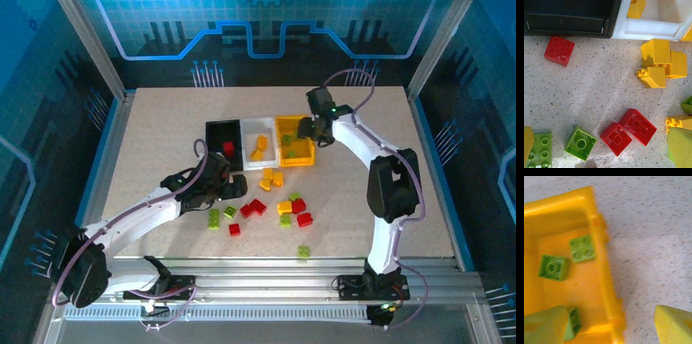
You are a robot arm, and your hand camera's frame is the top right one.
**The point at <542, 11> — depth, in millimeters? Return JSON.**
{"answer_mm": 184}

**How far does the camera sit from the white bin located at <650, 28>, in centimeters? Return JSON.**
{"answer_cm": 19.9}

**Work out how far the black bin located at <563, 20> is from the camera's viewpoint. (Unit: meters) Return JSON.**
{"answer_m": 0.157}

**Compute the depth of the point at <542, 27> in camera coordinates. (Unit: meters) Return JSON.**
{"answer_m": 0.155}

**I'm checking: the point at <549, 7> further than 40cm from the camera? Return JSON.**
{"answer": false}

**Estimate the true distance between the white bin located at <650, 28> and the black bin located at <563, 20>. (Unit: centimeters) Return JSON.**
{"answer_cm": 12.1}

